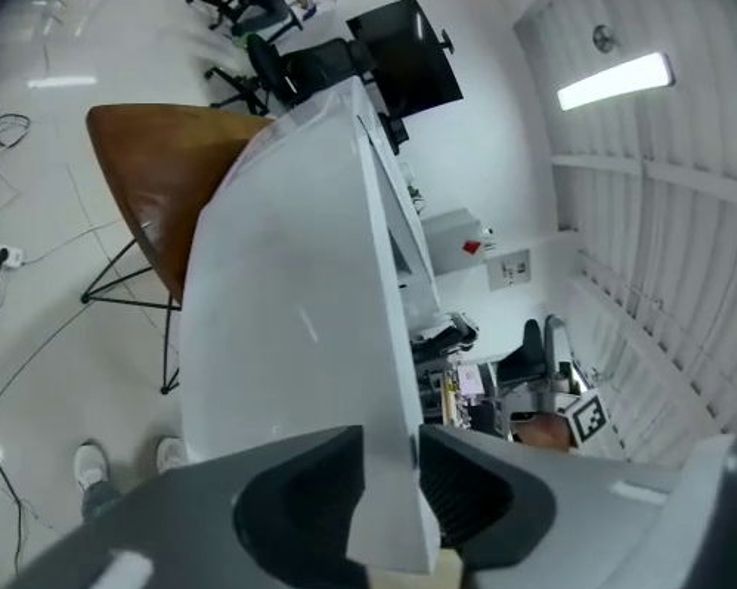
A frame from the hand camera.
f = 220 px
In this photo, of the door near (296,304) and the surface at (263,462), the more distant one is the door near (296,304).
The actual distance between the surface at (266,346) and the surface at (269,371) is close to 1.6 cm.
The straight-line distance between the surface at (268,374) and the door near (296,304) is 4.7 cm.
